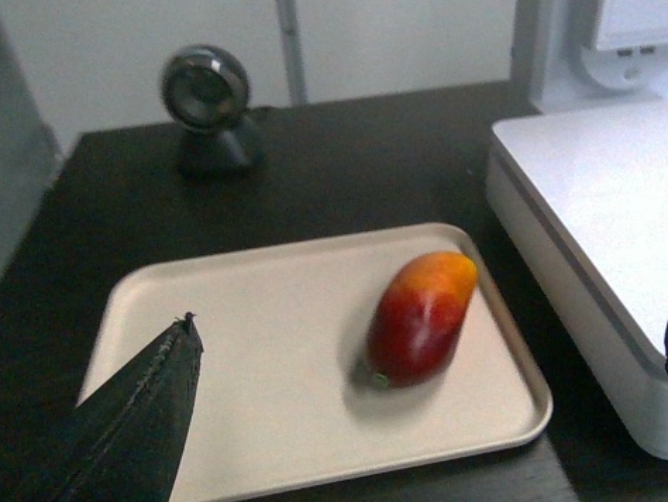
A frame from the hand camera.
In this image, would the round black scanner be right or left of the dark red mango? Left.
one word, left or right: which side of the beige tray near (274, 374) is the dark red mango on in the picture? Right.
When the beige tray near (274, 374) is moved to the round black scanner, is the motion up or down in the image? Up.
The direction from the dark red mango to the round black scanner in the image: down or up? Up.
